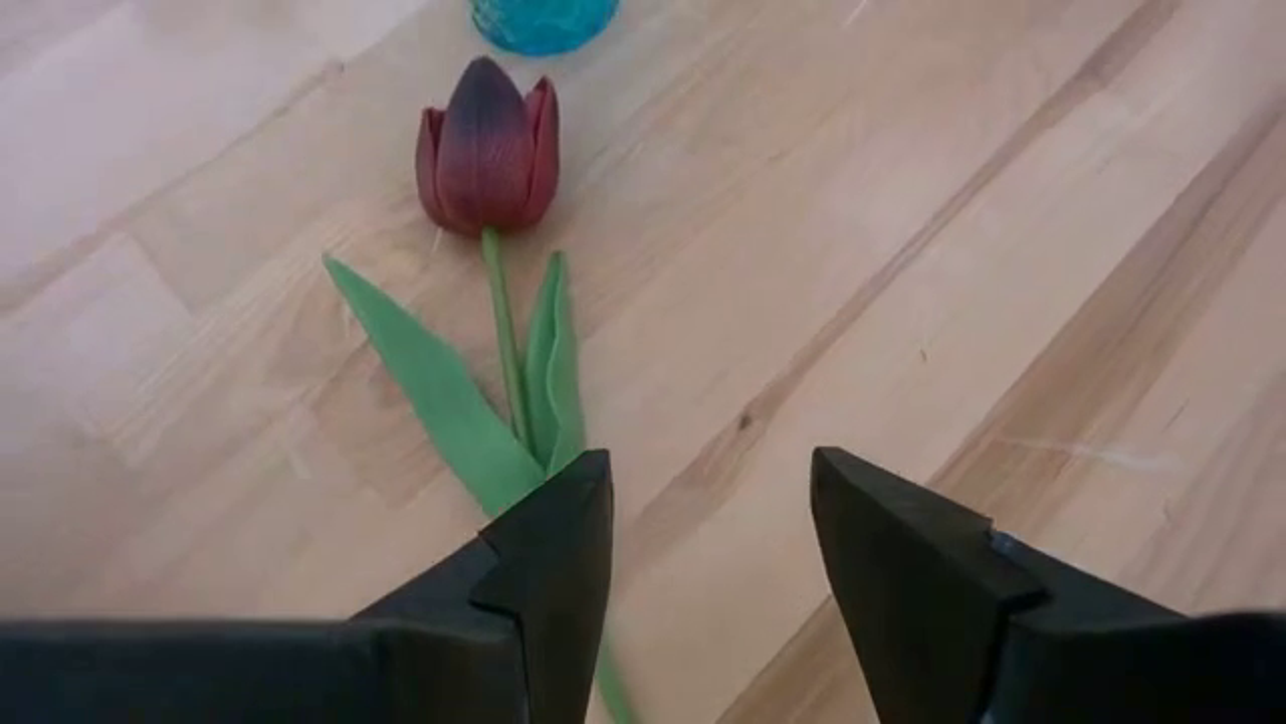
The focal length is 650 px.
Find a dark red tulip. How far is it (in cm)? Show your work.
Position in the image: (483, 163)
Edge pixels: (483, 57), (489, 226)
Size in pixels = √((489 − 483)² + (226 − 57)²) = 169 px
True size ≈ 4.6 cm
Depth = focal length × true size / size in pixels = 650 × 4.6 / 169 = 17.7 cm
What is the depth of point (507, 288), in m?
0.195
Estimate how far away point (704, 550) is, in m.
0.167
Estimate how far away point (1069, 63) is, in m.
0.209
